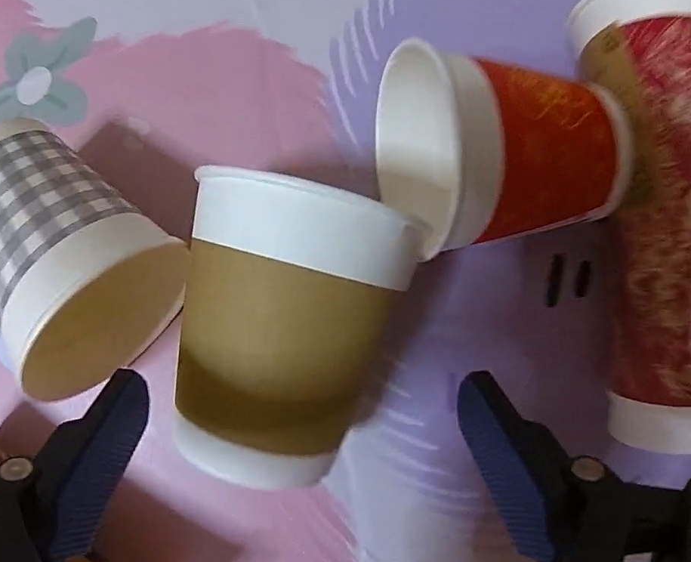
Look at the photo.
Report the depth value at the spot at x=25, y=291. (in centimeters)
10.6 cm

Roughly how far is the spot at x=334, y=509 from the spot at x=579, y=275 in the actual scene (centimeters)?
14.5 cm

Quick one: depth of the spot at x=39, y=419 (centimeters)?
17.1 cm

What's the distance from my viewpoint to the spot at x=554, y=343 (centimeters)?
18.7 cm

